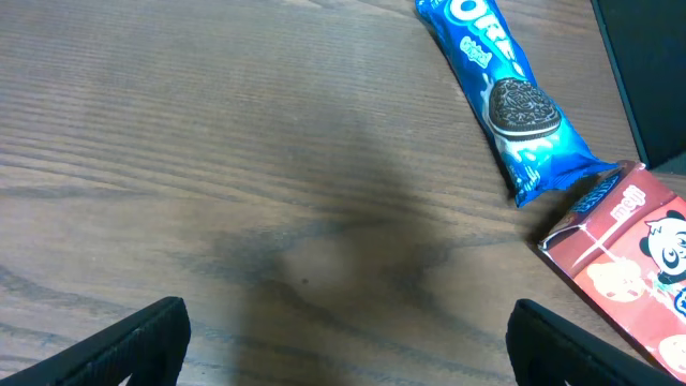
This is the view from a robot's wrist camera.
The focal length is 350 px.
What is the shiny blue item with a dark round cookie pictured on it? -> A packet of Oreos
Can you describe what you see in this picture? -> A blue Oreo packet and a red box with a cartoon panda lie on a wooden surface near a dark object, with two black gripper fingers at the bottom edge.
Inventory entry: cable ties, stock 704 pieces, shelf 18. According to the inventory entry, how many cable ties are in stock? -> 704 pieces
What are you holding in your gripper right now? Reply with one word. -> Nothing
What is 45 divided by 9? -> 5
camera to the blue Oreo packet at (504, 97) distance pls
Answer in meters. Digits only. -> 0.210
